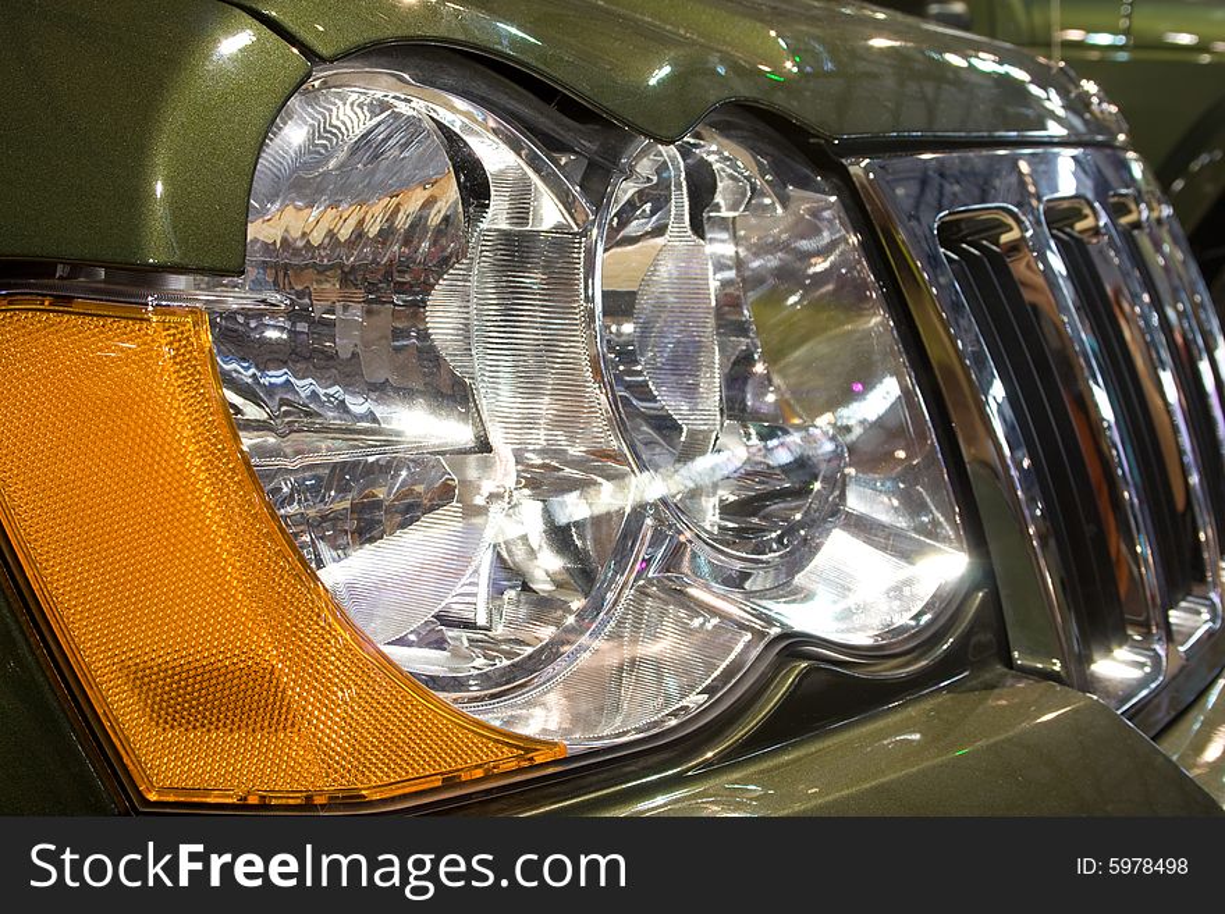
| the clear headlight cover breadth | 300 millimetres |
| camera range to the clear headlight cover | 810 millimetres |
